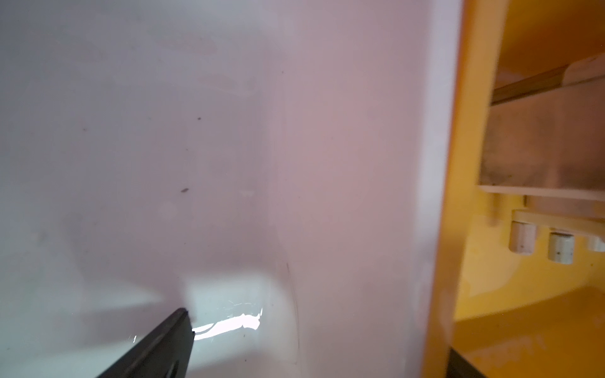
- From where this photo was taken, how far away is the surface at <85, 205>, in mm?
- Depth: 82 mm.
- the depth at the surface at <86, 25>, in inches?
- Close to 3.0 in.
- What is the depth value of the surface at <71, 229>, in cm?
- Its depth is about 8.1 cm.
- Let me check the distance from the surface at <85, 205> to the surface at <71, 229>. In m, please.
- I get 0.010 m.
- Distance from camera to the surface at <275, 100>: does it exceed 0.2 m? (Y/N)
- N
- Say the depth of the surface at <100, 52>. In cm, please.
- 7.7 cm or so.
